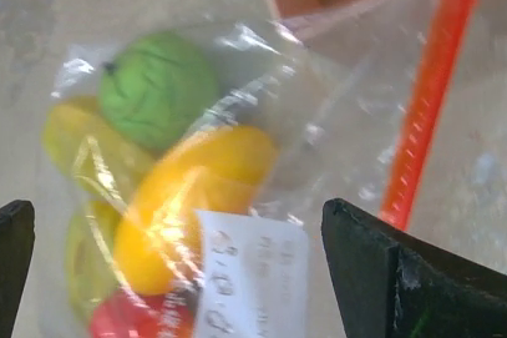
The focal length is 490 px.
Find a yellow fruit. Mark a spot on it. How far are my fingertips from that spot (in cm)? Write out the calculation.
Where the fingertips would meet: at (177, 209), depth ≈ 15.0 cm
Yellow fruit: at (216, 170), depth ≈ 24.8 cm
Forward = object depth − fingertip depth = 24.8 − 15.0 = 9.8 cm
Right of the fingertips ≈ 1.9 cm
Down from the fingertips ≈ -0.9 cm
Straight-line distance = √(forward² + right² + down²) = √(9.8² + 1.9² + (-0.9)²) = 10.0 cm
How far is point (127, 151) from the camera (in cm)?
26.5
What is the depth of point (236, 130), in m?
0.263
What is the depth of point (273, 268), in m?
0.221
